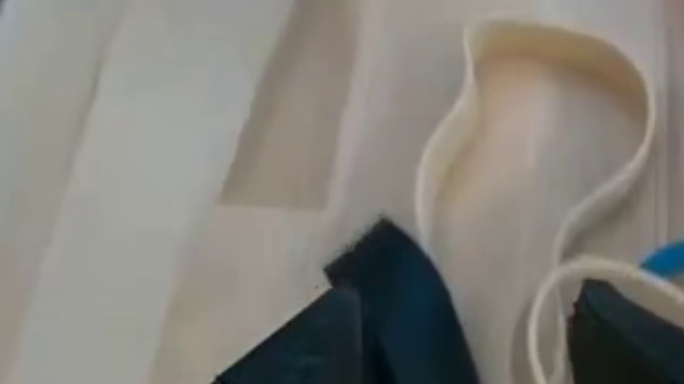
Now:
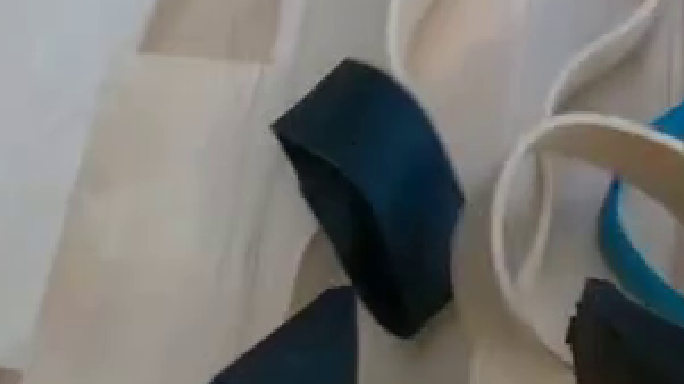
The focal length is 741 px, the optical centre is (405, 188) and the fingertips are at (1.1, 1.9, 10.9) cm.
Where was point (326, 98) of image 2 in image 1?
[365, 248]
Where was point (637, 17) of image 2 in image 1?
[627, 170]
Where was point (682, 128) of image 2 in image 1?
[667, 269]
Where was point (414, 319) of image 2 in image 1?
out of view
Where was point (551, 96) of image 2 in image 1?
[552, 246]
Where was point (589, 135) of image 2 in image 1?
[593, 272]
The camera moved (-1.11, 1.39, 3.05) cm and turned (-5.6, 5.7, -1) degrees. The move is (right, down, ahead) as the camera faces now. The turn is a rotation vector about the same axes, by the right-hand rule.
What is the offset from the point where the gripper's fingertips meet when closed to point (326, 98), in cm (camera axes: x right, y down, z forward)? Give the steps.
Match in image 1: (365, 248)
Lens distortion: small
Corrected for the turn = (365, 248) rotated by (5.6, -5.7, 1) degrees = (290, 174)
Disparity in y = 174 − 98 = 76 px
Pixels from centre = 174 − 188 = -14 px
Depth = (focal length × move down − pixels from centre × move ahead) / disparity = (741 × 1.39 − (-14) × 3.05) / 76 = (1029.99 − (-42.7)) / 76 = 1072.69 / 76 = 14.1 cm
Right of the camera = (x − centre x) × depth / focal length = (326 − 405) × 14.1 / 741 = -1.5 cm
Down from the camera = (y − centre y) × depth / focal length = (98 − 188) × 14.1 / 741 = -1.7 cm
Offset = (right, down, depth) − fingertips = (-1.5, -1.7, 14.1) − (1.1, 1.9, 10.9) = (-2.6, -3.6, 3.2) cm
Between the fingers? no
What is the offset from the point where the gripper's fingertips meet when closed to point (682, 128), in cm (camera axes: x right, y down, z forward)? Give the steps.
Match in image 1: (667, 269)
Lens distortion: small
Corrected for the turn = (667, 269) rotated by (5.6, -5.7, 1) degrees = (585, 199)
Disparity in x = 585 − 682 = -97 px
Pixels from centre = 585 − 405 = 180 px
Depth = (focal length × move right − pixels from centre × move ahead) / disparity = (741 × (-1.11) − 180 × 3.05) / (-97) = (-822.51 − 549) / (-97) = -1371.51 / (-97) = 14.1 cm
Right of the camera = (x − centre x) × depth / focal length = (682 − 405) × 14.1 / 741 = 5.3 cm
Down from the camera = (y − centre y) × depth / focal length = (128 − 188) × 14.1 / 741 = -1.1 cm
Offset = (right, down, depth) − fingertips = (5.3, -1.1, 14.1) − (1.1, 1.9, 10.9) = (4.2, -3.0, 3.2) cm
Between the fingers? no
